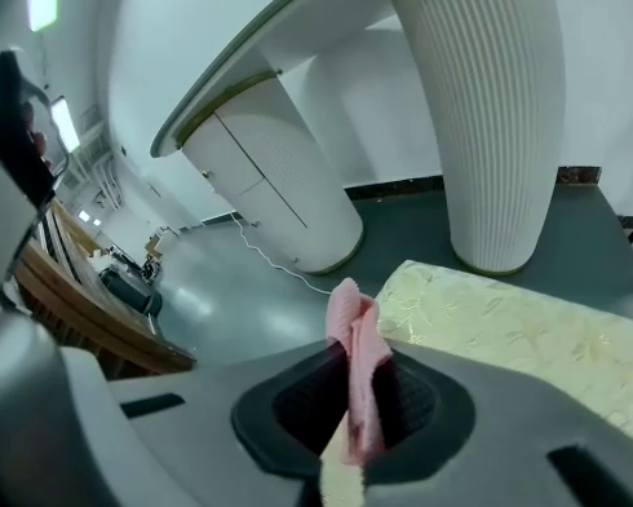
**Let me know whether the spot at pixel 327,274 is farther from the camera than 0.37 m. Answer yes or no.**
yes

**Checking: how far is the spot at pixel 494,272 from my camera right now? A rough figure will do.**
0.44 m

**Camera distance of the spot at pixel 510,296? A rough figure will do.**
0.11 m

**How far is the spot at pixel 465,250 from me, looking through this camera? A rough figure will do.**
0.48 m

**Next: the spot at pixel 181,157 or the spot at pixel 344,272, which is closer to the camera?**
the spot at pixel 344,272

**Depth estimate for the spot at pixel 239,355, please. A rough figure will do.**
0.90 m

